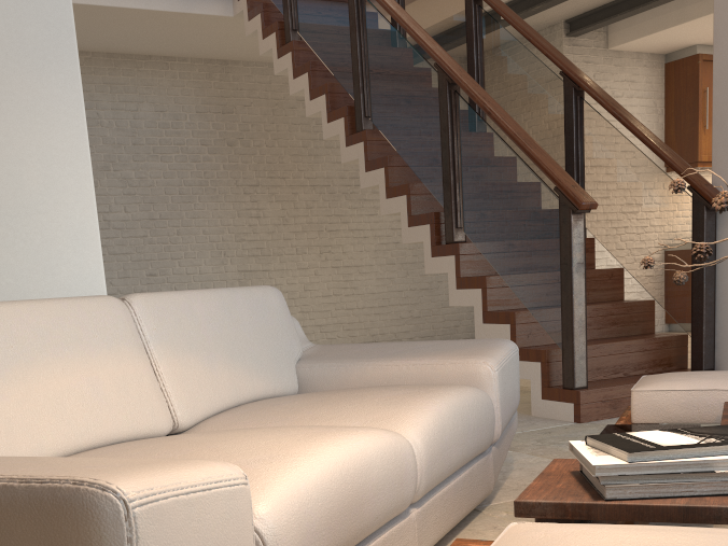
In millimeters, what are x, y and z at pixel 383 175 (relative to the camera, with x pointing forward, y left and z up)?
(6122, -127, 591)

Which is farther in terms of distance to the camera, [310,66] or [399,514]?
[310,66]

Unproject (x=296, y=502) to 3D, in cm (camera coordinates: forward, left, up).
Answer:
(163, 12, -40)

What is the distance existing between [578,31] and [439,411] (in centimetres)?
765

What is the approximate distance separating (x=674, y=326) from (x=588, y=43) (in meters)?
3.00

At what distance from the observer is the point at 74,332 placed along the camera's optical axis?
2277 mm

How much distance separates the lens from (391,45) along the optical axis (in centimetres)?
606

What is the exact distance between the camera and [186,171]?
936 centimetres

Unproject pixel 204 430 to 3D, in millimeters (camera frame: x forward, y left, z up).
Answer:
(2521, 433, -420)

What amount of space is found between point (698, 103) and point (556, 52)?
14.0ft

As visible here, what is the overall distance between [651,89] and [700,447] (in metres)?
9.18

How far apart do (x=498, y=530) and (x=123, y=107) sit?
23.8 feet

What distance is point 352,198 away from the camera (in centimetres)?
1018

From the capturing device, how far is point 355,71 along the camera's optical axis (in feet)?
21.0

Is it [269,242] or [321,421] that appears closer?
[321,421]

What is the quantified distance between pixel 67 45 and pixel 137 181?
6.12 meters

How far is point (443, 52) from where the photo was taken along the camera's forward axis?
5602 millimetres

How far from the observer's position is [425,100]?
5744mm

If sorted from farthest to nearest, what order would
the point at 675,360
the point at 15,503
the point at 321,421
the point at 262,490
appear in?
1. the point at 675,360
2. the point at 321,421
3. the point at 262,490
4. the point at 15,503

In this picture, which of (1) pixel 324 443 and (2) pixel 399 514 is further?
(2) pixel 399 514

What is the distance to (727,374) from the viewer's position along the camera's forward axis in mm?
2702

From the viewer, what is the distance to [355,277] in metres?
10.2

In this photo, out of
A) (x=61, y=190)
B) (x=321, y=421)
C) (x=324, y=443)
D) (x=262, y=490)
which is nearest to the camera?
(x=262, y=490)
